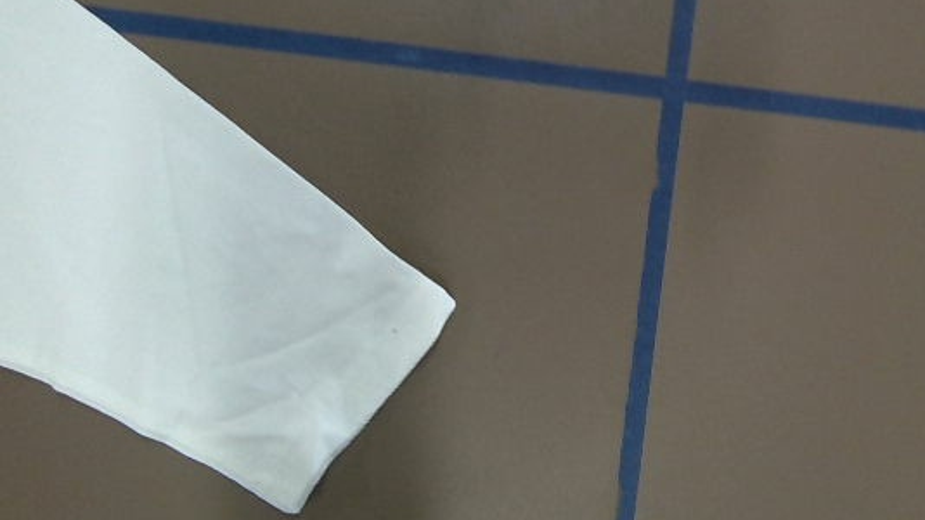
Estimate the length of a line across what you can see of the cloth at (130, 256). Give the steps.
Actual span ≈ 14.3 cm
Edges: (38, 377), (233, 124)
Apparent span = √((233 − 38)² + (377 − 124)²) = 319 px
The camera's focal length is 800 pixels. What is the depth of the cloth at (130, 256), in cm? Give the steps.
Distance from the camera = focal length × actual span / apparent span = 800 × 14.3 / 319 = 35.9 cm
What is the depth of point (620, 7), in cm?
36.0
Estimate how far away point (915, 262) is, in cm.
37.2
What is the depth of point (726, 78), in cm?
36.3
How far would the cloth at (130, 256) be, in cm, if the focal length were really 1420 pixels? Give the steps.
Distance from the camera = focal length × actual span / apparent span = 1420 × 14.3 / 319 = 63.7 cm
